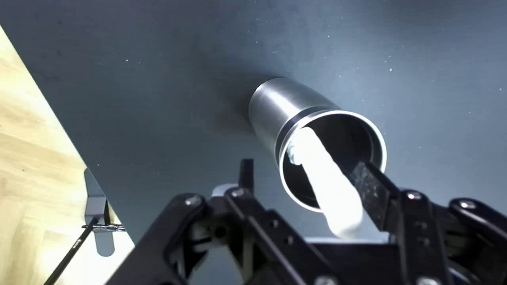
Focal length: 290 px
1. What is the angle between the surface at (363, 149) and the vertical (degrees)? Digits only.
7
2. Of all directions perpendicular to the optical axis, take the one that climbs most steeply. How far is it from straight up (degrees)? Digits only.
71
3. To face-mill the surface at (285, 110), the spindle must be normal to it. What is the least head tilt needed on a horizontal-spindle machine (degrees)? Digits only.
1
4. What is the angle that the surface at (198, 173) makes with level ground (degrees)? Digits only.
0
